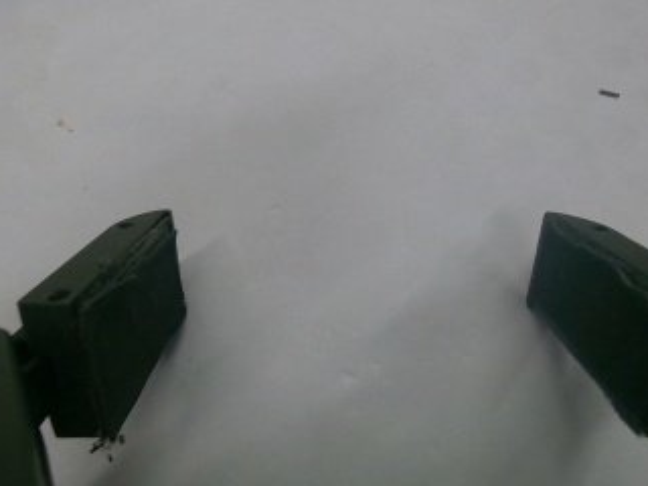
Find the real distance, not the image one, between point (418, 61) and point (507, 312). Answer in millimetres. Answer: Estimated: 79 mm.
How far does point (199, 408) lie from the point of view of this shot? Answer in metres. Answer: It's 0.094 m away.
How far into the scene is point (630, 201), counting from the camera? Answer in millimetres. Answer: It's about 115 mm away.
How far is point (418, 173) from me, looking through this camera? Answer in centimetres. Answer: Looks like 11.7 cm.
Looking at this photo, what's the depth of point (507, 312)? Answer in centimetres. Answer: It's 10.3 cm away.
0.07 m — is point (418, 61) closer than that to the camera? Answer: nope
